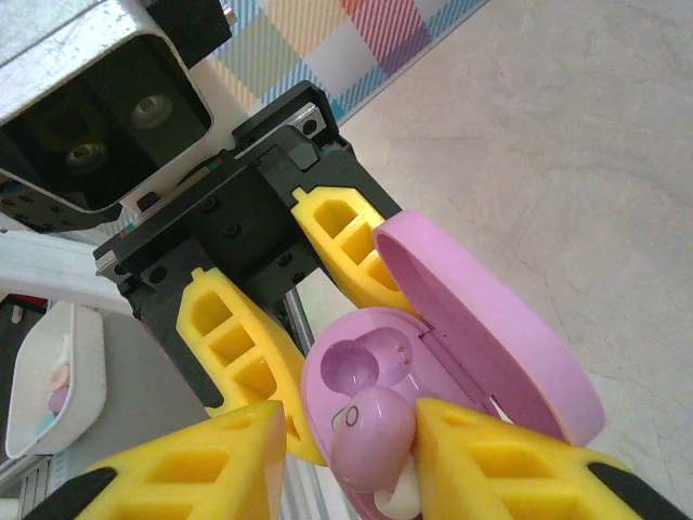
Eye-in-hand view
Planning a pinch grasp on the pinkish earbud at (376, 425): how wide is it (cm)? The pinkish earbud at (376, 425) is approximately 1.5 centimeters in width.
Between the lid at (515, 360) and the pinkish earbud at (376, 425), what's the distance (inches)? Taking depth into account, the lid at (515, 360) and the pinkish earbud at (376, 425) are 1.2 inches apart.
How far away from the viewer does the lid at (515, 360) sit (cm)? Measured from the camera, the lid at (515, 360) is 6.6 centimeters away.
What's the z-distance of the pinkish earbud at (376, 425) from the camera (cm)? From where the picture was taken, the pinkish earbud at (376, 425) is about 8.1 centimeters away.
